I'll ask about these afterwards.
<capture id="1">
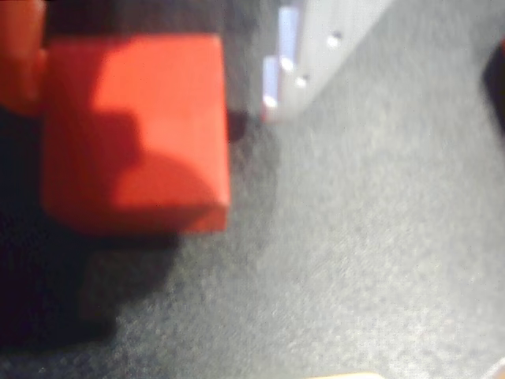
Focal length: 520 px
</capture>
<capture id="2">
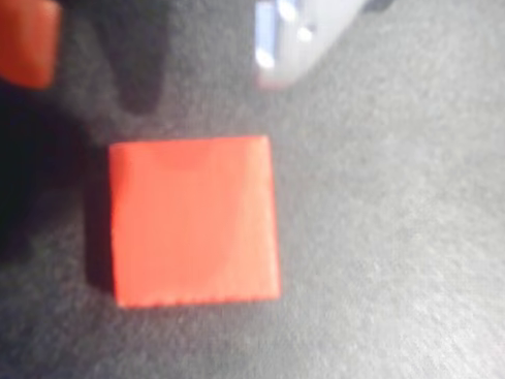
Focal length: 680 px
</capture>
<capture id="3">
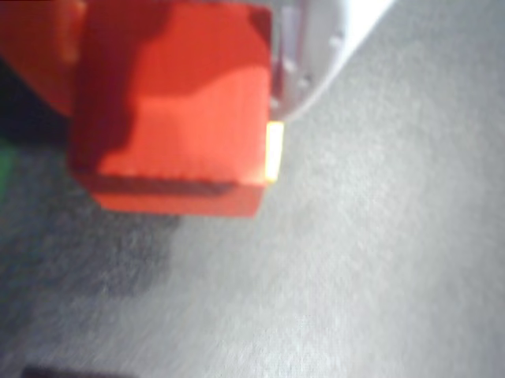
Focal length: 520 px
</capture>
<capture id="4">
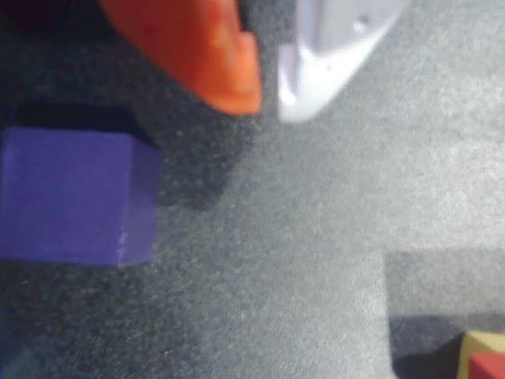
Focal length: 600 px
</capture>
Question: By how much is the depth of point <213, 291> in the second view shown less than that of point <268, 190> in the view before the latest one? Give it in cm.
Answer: 3.8

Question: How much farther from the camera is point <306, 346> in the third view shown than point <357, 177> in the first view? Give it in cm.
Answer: 3.8

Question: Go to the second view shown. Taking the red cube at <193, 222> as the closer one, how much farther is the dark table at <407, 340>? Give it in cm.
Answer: 2.8

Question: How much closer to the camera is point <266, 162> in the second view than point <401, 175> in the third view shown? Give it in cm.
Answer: 4.0

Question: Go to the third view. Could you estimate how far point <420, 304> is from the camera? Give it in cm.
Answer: 16.6

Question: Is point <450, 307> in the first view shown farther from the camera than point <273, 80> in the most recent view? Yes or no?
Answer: no

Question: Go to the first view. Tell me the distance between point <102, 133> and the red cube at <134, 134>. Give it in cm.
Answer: 0.5

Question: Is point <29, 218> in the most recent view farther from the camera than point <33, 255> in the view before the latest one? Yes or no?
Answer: no

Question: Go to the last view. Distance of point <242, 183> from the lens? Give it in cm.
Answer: 16.1

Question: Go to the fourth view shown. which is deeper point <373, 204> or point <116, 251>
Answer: point <373, 204>

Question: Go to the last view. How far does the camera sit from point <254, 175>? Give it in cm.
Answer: 16.1

